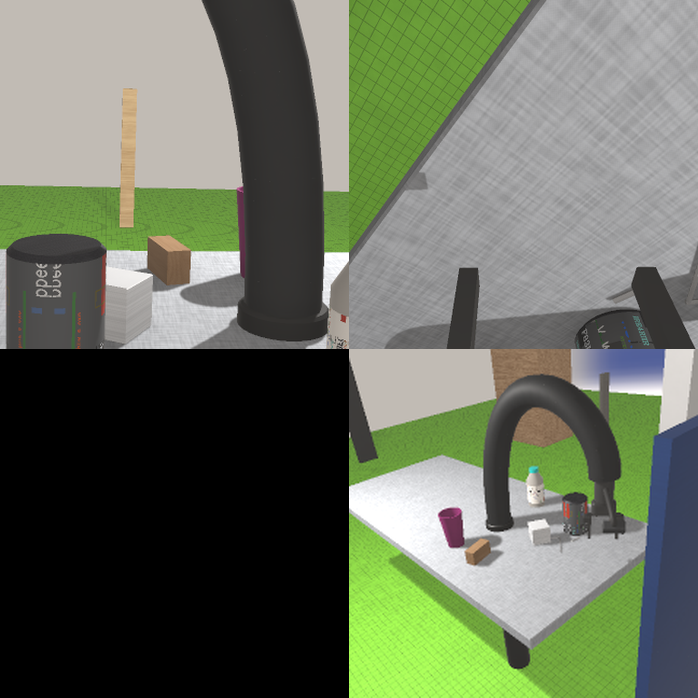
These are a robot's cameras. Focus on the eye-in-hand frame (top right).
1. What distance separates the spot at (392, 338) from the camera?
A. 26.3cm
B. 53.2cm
A
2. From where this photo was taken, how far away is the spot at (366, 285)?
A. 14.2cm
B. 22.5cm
B
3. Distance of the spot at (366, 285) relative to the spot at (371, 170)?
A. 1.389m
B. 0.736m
B
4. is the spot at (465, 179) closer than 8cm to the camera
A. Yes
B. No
B
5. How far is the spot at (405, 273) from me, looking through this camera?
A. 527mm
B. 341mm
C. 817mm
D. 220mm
D
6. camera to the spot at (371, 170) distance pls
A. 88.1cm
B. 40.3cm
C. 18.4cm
A
